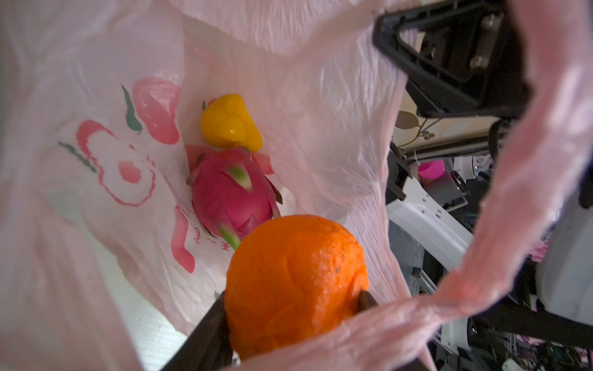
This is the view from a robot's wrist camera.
If the orange at pixel (295, 289) and the yellow fruit at pixel (229, 124) were towed in a line straight toward the camera, would the yellow fruit at pixel (229, 124) be in front?
no

With only the camera's flash lighting them and equally reflective surfaces, which should I tell someone will look brighter, the yellow fruit at pixel (229, 124) or the orange at pixel (295, 289)?
the orange

Suppose the image is rotated 180 degrees. Which of the yellow fruit at pixel (229, 124) or the magenta dragon fruit at pixel (230, 195) would end up nearer the bottom edge?
the yellow fruit

If you cropped rows off the top of the photo one at a time, which of the magenta dragon fruit at pixel (230, 195) or the yellow fruit at pixel (229, 124) would disappear first?
the yellow fruit

